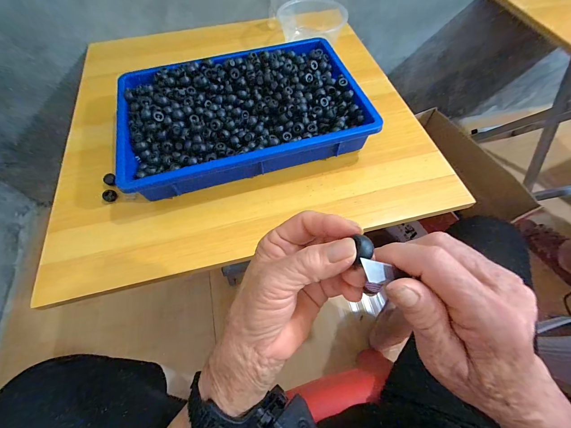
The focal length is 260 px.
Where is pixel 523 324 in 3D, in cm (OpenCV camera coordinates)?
(11.7, 5.4, 12.6)

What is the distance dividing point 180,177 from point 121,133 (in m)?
0.110

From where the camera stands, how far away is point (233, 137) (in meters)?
0.393

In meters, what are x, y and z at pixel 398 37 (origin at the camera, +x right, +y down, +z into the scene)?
(0.327, -0.513, 0.742)

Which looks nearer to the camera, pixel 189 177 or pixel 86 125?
pixel 189 177

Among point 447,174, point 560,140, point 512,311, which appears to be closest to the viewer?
point 512,311

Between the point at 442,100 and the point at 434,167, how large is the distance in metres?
0.797

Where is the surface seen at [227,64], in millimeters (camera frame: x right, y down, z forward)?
(-95, -244, 415)

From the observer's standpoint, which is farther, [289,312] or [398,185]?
[398,185]

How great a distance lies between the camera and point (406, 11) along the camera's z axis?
69.4cm

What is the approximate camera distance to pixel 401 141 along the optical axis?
1.385ft

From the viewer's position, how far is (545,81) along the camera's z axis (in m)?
1.033

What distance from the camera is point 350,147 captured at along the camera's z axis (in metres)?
0.385

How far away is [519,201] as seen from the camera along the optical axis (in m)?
0.629

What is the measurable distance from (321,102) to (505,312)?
1.154ft

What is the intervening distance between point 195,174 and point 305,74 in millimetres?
249

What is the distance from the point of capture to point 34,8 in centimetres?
52.1

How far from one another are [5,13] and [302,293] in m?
0.825

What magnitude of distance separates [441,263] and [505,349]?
4.9cm

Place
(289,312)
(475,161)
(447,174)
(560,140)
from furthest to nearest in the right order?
(560,140) > (475,161) > (447,174) > (289,312)

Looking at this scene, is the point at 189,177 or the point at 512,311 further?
the point at 189,177

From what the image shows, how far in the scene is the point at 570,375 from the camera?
50.3 centimetres

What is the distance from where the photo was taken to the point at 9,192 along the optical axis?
81.3 centimetres
